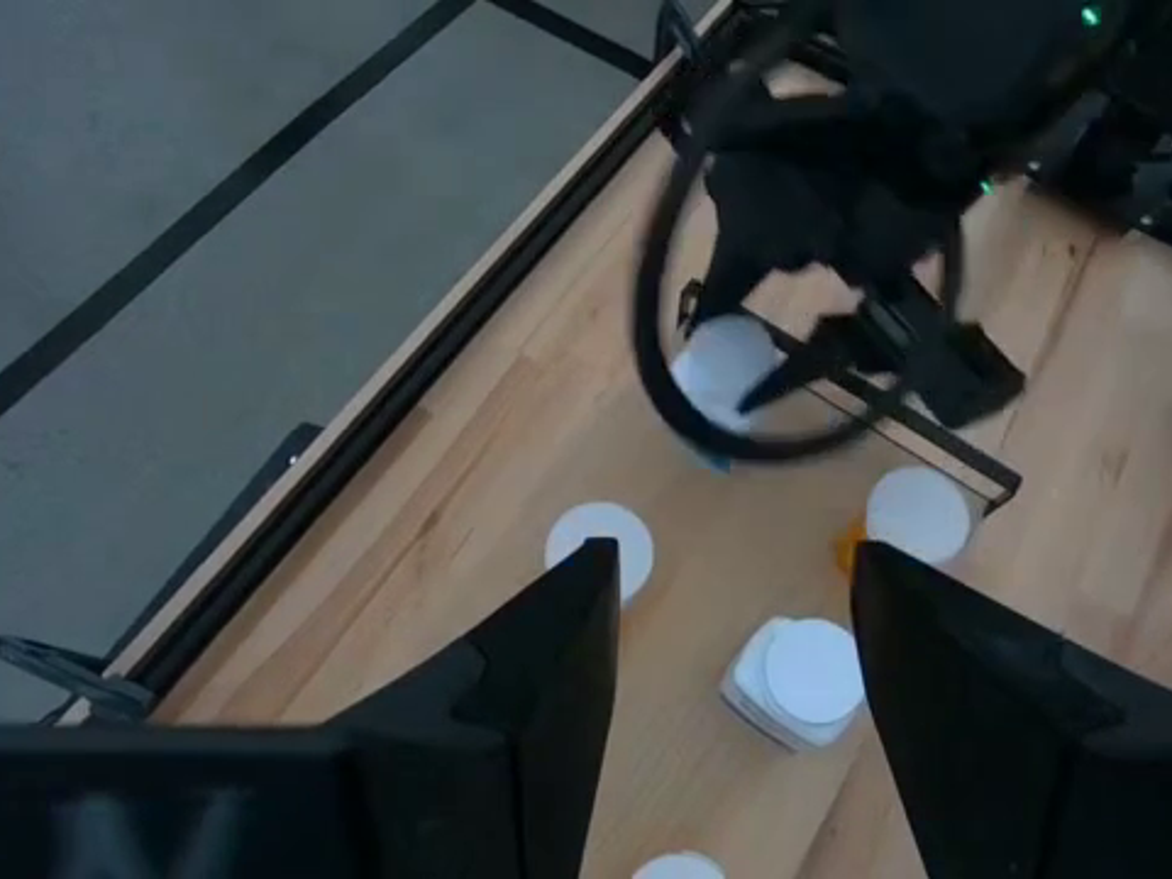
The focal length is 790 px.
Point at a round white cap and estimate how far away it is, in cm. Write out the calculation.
Position in the image: (809, 658)
Edges: (814, 621), (814, 721)
Apparent span = 721 − 621 = 100 px
Actual span ≈ 3.7 cm
Depth = focal length × actual span ÷ apparent span = 790 × 3.7 ÷ 100 = 29.2 cm
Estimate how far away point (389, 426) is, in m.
0.564
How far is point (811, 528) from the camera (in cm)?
41.0
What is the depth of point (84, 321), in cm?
149.8
